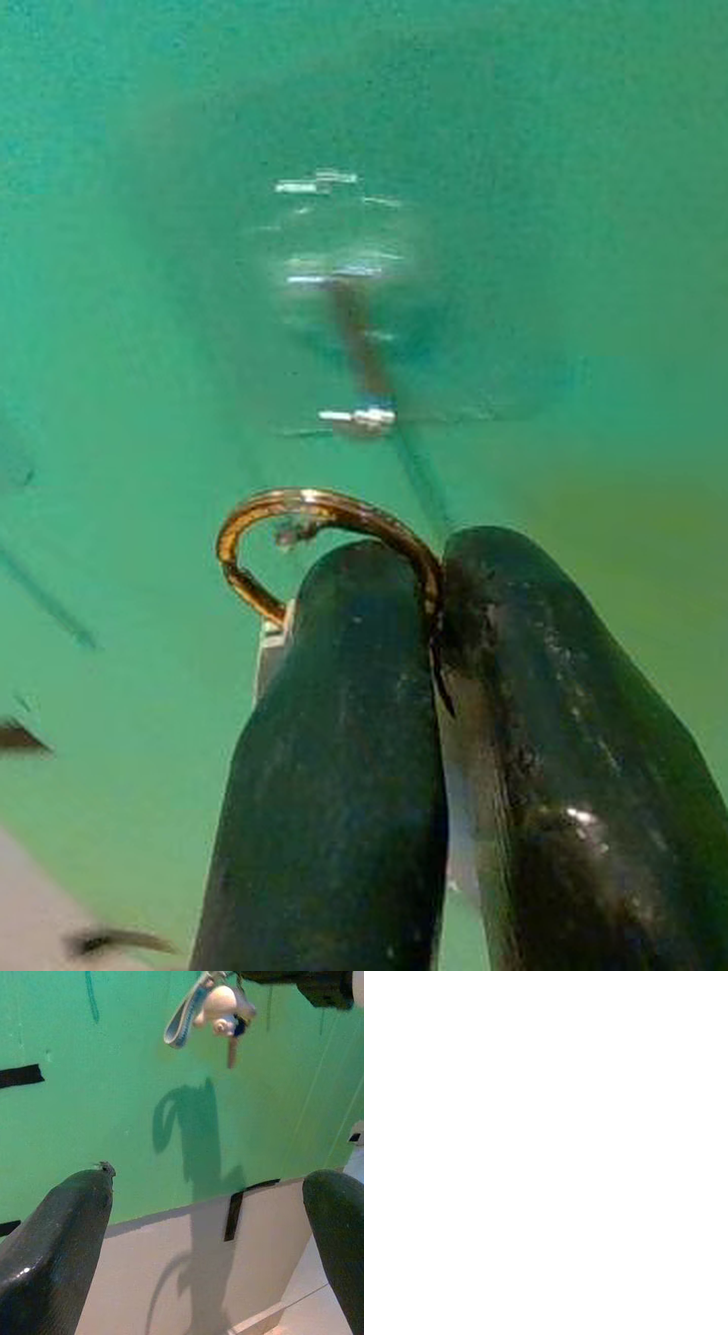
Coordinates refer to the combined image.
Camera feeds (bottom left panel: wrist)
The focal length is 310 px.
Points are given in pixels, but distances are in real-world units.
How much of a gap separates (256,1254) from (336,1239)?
0.579 meters

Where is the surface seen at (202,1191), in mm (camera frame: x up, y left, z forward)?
(-53, -29, 432)

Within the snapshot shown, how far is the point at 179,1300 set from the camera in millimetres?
552

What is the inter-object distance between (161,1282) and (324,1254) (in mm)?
454

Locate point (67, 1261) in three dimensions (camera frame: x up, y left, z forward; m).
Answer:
(-0.023, 0.024, 0.066)

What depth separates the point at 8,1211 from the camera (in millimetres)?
303

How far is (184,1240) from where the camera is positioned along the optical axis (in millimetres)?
473

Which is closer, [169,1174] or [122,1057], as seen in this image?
[122,1057]

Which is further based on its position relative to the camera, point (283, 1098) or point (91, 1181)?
point (283, 1098)

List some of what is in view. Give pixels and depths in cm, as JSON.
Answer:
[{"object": "green board", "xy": [130, 1085], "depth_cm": 30.2}]

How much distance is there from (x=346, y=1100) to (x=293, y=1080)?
14.2 centimetres

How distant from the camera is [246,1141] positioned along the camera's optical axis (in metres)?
0.425

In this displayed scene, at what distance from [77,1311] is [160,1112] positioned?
27.2cm

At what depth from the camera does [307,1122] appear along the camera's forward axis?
473 millimetres

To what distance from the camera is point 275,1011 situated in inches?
13.43

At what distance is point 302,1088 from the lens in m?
0.427

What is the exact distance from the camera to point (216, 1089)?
356mm

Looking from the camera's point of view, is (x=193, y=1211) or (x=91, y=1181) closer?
(x=91, y=1181)
